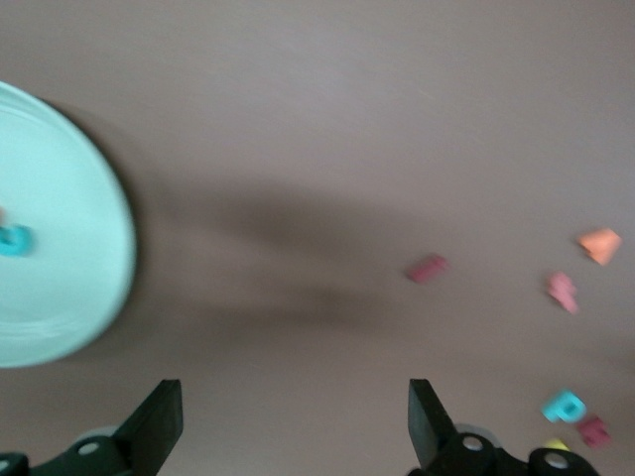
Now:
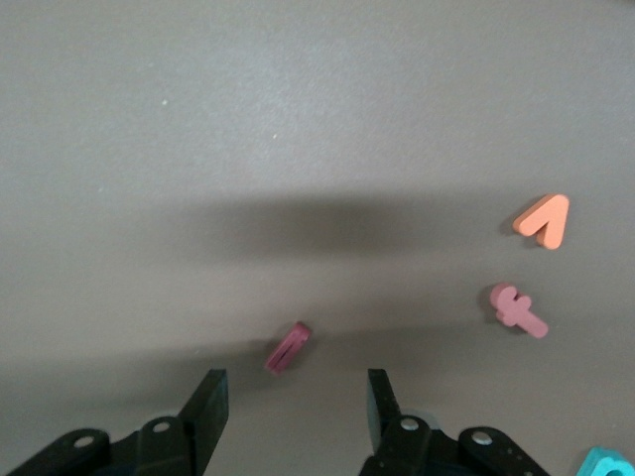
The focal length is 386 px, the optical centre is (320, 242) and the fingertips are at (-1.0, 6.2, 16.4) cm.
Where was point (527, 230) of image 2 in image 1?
[585, 246]
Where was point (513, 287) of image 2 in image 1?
[566, 276]
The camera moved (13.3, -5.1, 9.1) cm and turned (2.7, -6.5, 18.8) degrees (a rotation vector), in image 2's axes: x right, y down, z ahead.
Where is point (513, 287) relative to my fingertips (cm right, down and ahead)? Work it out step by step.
Same point in image 1: (566, 276)
Lens distortion: small
Corrected for the turn = (566, 276) rotated by (-2.7, 6.5, -18.8) degrees = (633, 202)
Disparity in x = 633 − 513 = 120 px
Pixels from centre = 633 − 320 = 313 px
Depth = (focal length × move right − pixels from centre × move ahead) / disparity = (386 × 13.3 − 313 × 9.1) / 120 = (5133.8 − 2848.3) / 120 = 2285.5 / 120 = 19.0 cm
Right of the camera = (x − centre x) × depth / focal length = (513 − 320) × 19.0 / 386 = 9.5 cm
Down from the camera = (y − centre y) × depth / focal length = (287 − 242) × 19.0 / 386 = 2.2 cm
Offset = (right, down, depth) − fingertips = (9.5, 2.2, 19.0) − (-1.0, 6.2, 16.4) = (10.5, -4.0, 2.6) cm
Between the fingers? no
